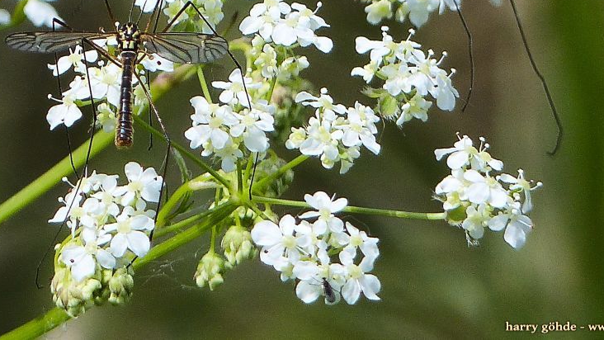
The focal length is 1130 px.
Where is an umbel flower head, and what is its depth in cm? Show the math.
Position in the image: (102, 237)
Opposite edges: (69, 313), (135, 162)
Size in pixels = √((135 - 69)² + (313 - 162)²) = 165 px
True size ≈ 1.9 cm
Distance = focal length · true size / size in pixels = 1130 · 1.9 / 165 = 13.0 cm
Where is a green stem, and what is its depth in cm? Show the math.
Position in the image: (358, 210)
Opposite edges: (252, 200), (444, 218)
Size in pixels = √((444 - 252)² + (218 - 200)²) = 193 px
True size ≈ 2.3 cm
Distance = focal length · true size / size in pixels = 1130 · 2.3 / 193 = 13.5 cm
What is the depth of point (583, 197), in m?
0.130
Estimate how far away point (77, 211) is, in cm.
13.3
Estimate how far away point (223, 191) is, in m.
0.137
